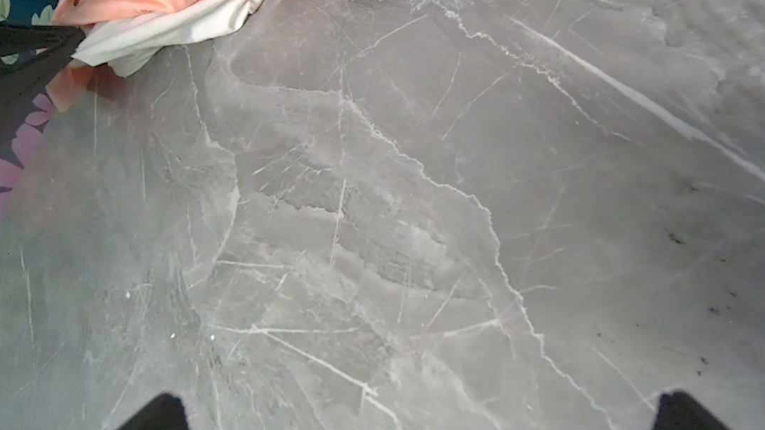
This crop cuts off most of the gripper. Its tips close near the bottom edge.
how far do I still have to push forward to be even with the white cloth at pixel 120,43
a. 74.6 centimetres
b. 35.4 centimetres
b
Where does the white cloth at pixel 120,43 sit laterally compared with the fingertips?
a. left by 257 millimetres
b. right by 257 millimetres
a
